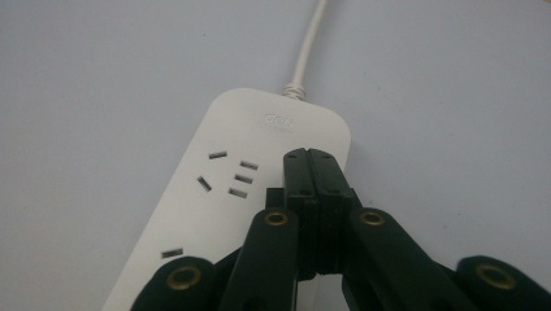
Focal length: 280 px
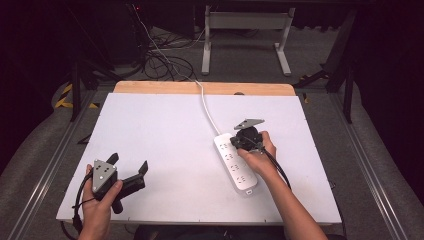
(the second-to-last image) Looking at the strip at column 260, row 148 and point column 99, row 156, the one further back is point column 99, row 156.
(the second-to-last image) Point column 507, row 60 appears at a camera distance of 20 cm.
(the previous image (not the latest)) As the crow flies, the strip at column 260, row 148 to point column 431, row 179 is 10 cm.
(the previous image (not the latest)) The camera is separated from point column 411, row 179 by 16 cm.
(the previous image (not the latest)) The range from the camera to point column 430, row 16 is 22 cm.
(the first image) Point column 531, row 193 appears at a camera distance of 15 cm.
